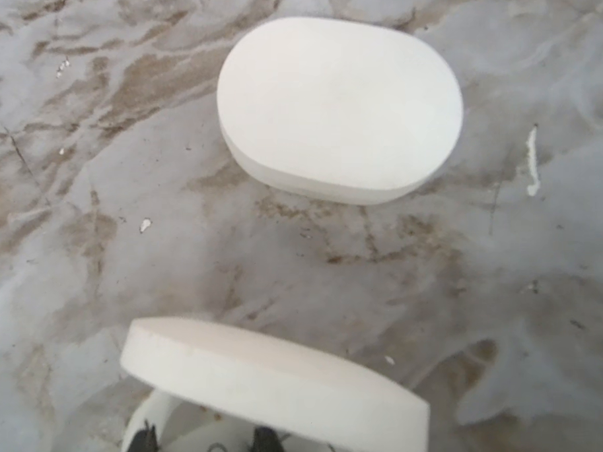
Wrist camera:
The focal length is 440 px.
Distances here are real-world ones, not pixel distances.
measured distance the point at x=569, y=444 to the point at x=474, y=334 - 31 mm
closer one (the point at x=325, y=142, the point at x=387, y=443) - the point at x=387, y=443
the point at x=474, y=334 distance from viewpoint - 131 mm
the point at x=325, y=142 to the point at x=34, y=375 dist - 102 mm
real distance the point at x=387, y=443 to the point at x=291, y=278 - 56 mm
